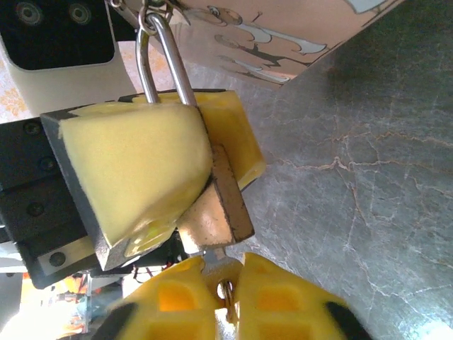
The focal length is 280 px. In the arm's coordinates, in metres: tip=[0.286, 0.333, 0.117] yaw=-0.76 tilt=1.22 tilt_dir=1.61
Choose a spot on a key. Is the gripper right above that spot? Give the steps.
Key: pixel (225, 263)
Going straight down, the gripper lands at: (404, 261)
Gap right in the picture ≈ 0.008 m (as if seen from straight overhead; perspective puts the point's pixel left of the landing spot)
Gap up in the picture ≈ 0.003 m
Picture right, in the arm's axes = (cos(yaw), sin(yaw)) = (cos(-0.76), sin(-0.76)) = (0.725, -0.689)
Picture up, in the arm's axes = (-sin(yaw), cos(yaw)) = (0.689, 0.725)
Move = gap right × picture right + gap up × picture up = 0.008 × (0.725, -0.689) + 0.003 × (0.689, 0.725) = (0.008, -0.003) m
New position = tip + move = (0.286, 0.333) + (0.008, -0.003) = (0.294, 0.330) m
Length of the move = √(0.008² + (-0.003)²) = 0.009 m
Lined up (within 0.02 m)? 0.009 < 0.02, so yes
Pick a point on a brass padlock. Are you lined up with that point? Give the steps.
Brass padlock: pixel (216, 209)
Going straight down, the gripper lands at: (404, 261)
Gap right in the picture ≈ 0.023 m (as if seen from straight overhead; perspective puts the point's pixel left of the landing spot)
Gap up in the picture ≈ 0.018 m
Picture right, in the arm's axes = (cos(yaw), sin(yaw)) = (cos(-0.76), sin(-0.76)) = (0.725, -0.689)
Picture up, in the arm's axes = (-sin(yaw), cos(yaw)) = (0.689, 0.725)
Move = gap right × picture right + gap up × picture up = 0.023 × (0.725, -0.689) + 0.018 × (0.689, 0.725) = (0.029, -0.003) m
New position = tip + move = (0.286, 0.333) + (0.029, -0.003) = (0.315, 0.330) m
Length of the move = √(0.029² + (-0.003)²) = 0.029 m
Lined up (within 0.02 m)? 0.029 ≥ 0.02, so no
